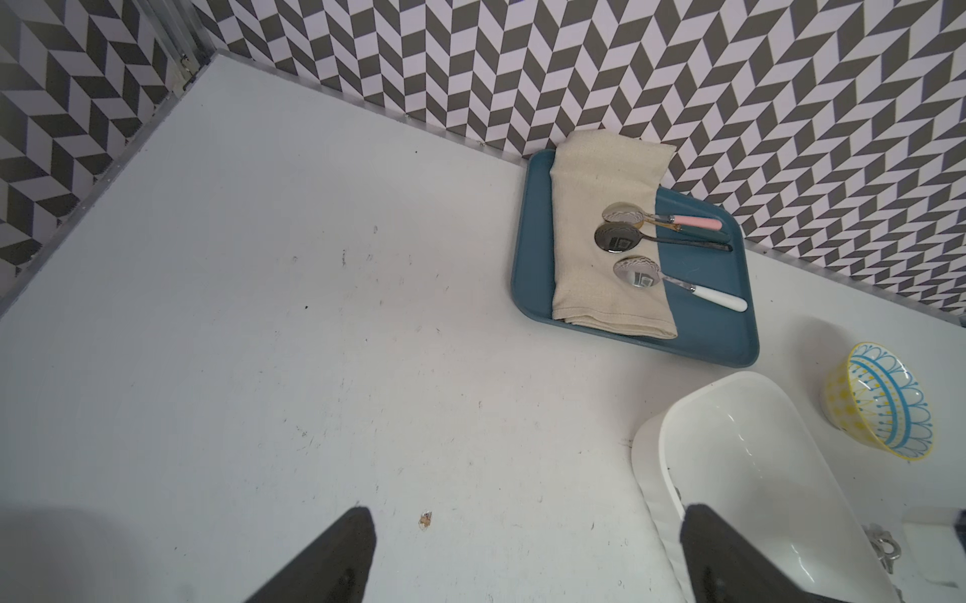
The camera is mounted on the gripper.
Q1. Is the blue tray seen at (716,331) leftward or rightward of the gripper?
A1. right

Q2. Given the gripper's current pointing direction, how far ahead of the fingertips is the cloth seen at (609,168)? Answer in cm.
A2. 39.1 cm

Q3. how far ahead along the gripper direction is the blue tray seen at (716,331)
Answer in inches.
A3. 11.7 in

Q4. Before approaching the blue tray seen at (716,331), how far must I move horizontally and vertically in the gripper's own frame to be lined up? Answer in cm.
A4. right by 26.7 cm / down by 12.0 cm

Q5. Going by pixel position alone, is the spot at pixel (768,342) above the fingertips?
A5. yes

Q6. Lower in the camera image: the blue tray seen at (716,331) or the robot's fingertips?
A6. the robot's fingertips

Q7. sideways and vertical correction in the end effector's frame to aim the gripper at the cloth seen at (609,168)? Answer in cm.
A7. right by 13.9 cm / up by 4.7 cm

